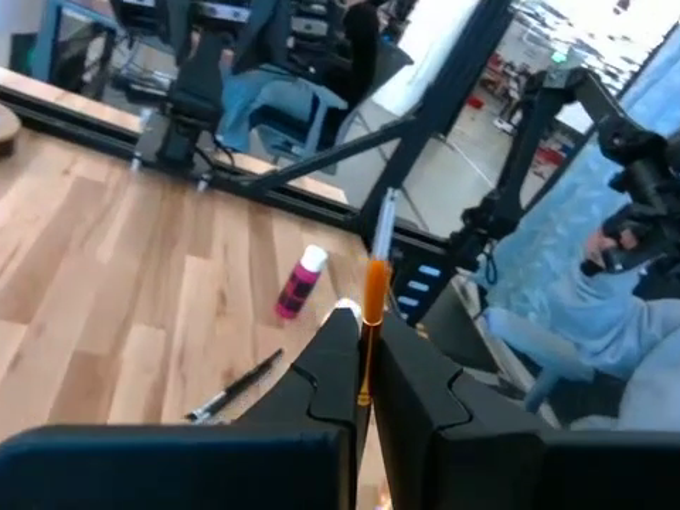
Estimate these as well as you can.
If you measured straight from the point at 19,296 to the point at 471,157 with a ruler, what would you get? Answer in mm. I get 5471 mm.
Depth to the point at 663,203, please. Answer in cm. Looks like 64 cm.
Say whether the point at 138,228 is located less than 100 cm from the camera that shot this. Yes
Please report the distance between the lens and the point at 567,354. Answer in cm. It's about 97 cm away.
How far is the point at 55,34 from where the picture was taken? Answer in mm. Estimated at 1514 mm.
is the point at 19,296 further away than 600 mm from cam No
